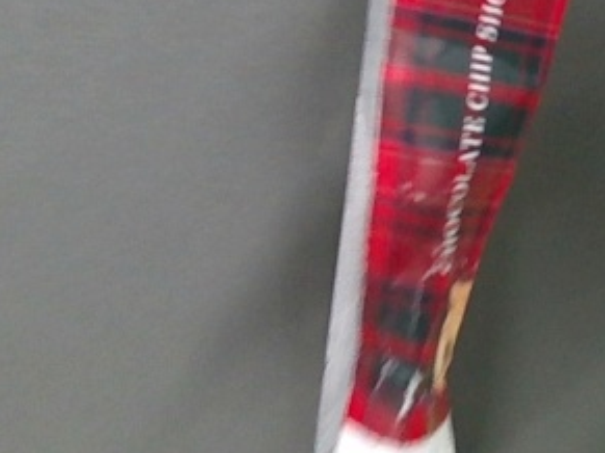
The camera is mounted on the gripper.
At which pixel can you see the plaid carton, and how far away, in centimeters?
x=468, y=107, 16.9 centimeters
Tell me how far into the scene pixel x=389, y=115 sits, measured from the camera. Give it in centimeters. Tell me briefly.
Depth: 17.6 centimeters.
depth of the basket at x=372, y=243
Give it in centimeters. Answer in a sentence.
The camera can't see the basket from here.
